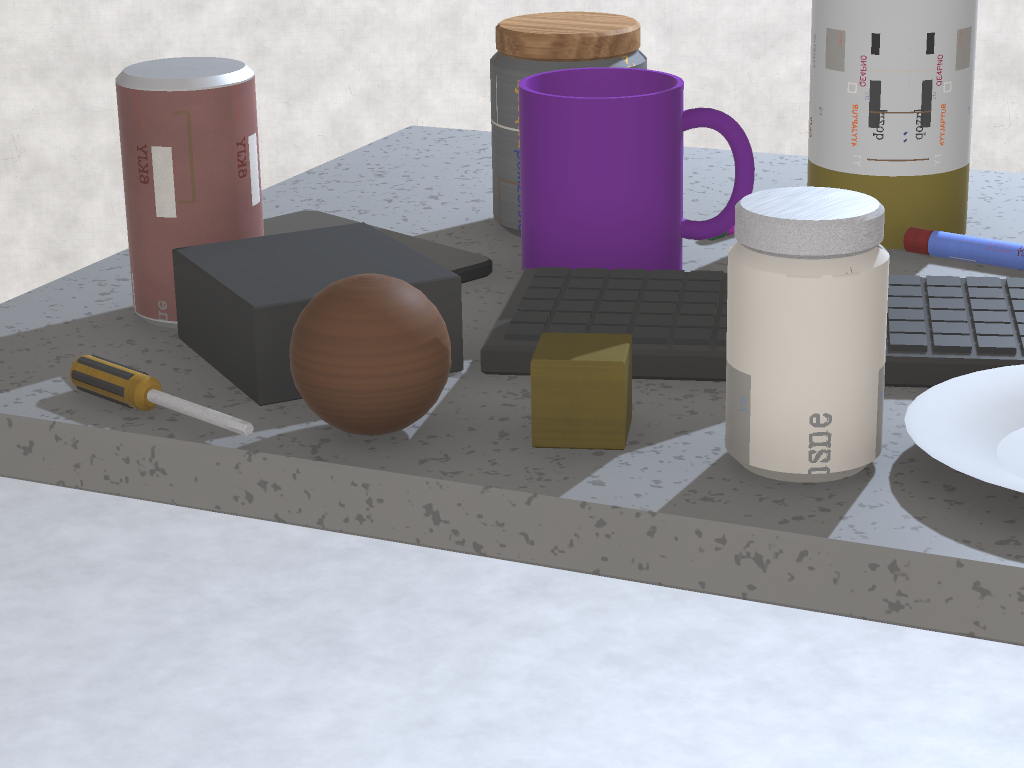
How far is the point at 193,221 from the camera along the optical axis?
3.294ft

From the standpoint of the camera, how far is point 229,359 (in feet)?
3.09

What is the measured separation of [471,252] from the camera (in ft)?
3.67

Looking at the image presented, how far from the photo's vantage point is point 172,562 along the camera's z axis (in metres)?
2.63

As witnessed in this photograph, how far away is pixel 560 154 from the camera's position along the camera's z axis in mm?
1053

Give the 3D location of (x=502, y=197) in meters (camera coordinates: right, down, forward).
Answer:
(-0.005, -0.103, 1.174)

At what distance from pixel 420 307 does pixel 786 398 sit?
0.15 m

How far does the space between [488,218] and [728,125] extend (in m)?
0.20

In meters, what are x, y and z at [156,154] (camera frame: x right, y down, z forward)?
(-0.167, -0.108, 0.995)

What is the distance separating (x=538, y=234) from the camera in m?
1.08

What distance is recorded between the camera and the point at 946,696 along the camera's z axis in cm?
225.9

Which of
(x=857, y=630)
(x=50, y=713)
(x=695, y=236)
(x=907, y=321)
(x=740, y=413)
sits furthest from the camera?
(x=857, y=630)

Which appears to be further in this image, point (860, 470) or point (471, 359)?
point (471, 359)

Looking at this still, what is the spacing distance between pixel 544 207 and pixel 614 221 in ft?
0.12

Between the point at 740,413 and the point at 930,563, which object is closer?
the point at 930,563

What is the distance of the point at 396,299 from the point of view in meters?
0.85

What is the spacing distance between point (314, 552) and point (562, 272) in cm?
165.5
